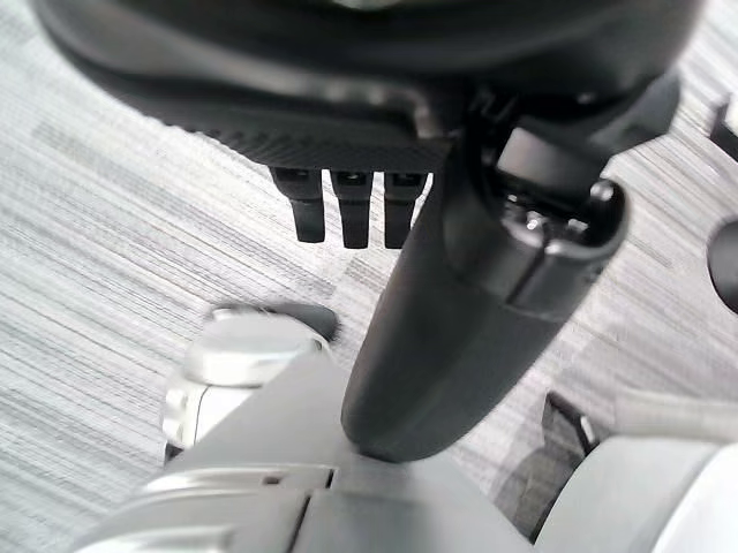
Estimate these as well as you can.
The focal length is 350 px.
larger camera distance the spot at column 400, row 312 or the spot at column 540, row 446 = spot at column 540, row 446
larger camera distance the spot at column 2, row 289 or the spot at column 611, row 305 = spot at column 611, row 305
larger camera distance the spot at column 674, row 376 or the spot at column 487, row 339 = spot at column 674, row 376
the spot at column 408, row 137 camera range (cm) = 5.7
3D distance between the spot at column 540, row 446 and the spot at column 674, row 376 (cm) = 30.3
